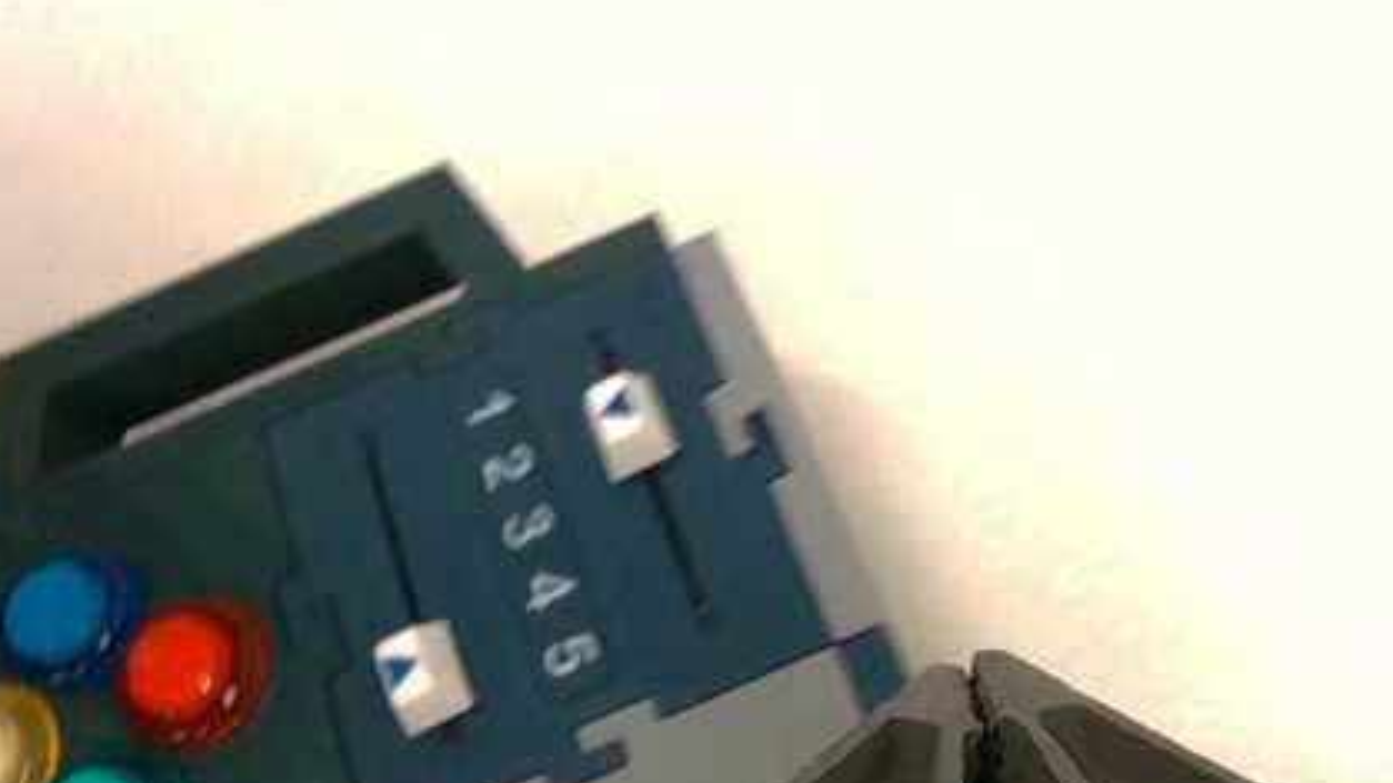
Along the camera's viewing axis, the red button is 28 centimetres out.
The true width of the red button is 3 centimetres.
